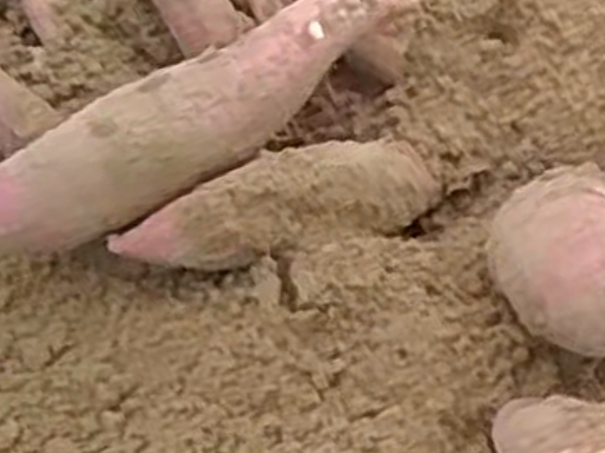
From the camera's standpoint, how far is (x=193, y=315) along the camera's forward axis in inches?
24.78

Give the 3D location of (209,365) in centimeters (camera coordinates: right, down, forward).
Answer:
(-4.9, 7.3, 60.8)

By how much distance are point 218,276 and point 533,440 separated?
0.25m

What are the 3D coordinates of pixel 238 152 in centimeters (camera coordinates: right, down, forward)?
(-3.6, -4.1, 64.8)

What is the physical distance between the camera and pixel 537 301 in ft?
1.68

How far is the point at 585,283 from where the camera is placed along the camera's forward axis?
1.606 ft

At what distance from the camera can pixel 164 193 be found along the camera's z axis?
63.4 centimetres

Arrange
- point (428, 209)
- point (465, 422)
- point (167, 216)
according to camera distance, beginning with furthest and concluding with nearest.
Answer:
point (428, 209) > point (167, 216) > point (465, 422)

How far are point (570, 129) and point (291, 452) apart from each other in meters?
0.29

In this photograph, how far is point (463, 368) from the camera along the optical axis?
1.882ft

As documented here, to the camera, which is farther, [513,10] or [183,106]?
[513,10]

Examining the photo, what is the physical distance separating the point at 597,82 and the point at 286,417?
0.30 metres

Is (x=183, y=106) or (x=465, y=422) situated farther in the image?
(x=183, y=106)

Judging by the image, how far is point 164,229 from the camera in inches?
24.40

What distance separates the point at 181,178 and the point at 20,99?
0.13 meters

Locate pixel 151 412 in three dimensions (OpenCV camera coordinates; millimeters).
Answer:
(-79, 97, 605)

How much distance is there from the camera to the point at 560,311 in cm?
49.2

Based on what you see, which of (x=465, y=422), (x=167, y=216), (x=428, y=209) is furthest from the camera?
(x=428, y=209)

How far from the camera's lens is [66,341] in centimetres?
64.2

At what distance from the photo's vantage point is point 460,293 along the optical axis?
636mm

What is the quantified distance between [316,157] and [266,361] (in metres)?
0.12

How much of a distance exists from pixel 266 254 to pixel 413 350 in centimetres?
9.9

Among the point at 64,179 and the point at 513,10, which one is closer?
the point at 64,179
